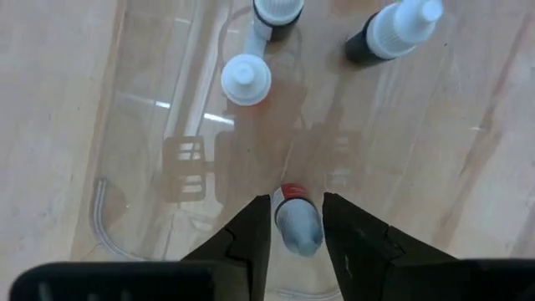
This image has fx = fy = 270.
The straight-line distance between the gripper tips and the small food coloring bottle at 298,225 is 2.1 cm.
